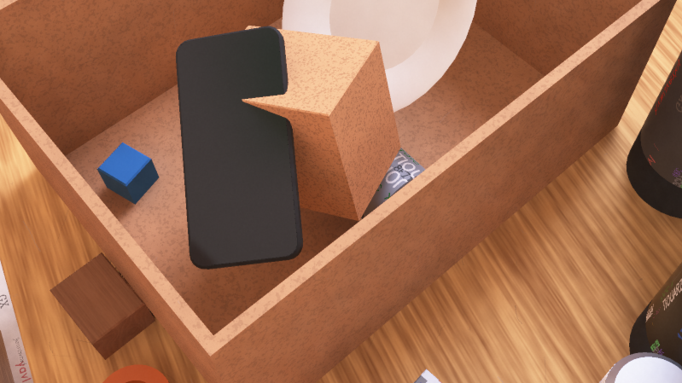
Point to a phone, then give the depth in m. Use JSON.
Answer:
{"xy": [237, 150], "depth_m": 0.487}

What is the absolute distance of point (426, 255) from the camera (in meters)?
0.544

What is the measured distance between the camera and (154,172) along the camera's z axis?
0.645 m

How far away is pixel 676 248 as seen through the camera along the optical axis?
2.014 feet

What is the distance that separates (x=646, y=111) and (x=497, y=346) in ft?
0.858

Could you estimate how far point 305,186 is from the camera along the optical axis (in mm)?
529

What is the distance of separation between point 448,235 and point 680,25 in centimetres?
35.8

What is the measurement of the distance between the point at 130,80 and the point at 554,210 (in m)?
0.369

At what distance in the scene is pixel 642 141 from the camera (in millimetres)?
615

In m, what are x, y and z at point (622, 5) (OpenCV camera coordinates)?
(0.209, -0.138, 0.579)

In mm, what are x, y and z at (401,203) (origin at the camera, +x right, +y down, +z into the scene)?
(34, 7, 445)

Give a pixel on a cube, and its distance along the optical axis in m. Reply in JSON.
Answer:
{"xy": [128, 173], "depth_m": 0.623}

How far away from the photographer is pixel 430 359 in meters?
0.573

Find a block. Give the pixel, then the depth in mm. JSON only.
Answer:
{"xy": [103, 305], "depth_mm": 564}

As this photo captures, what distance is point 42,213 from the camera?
2.117 feet

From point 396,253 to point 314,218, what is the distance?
148 mm

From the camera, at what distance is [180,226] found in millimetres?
632
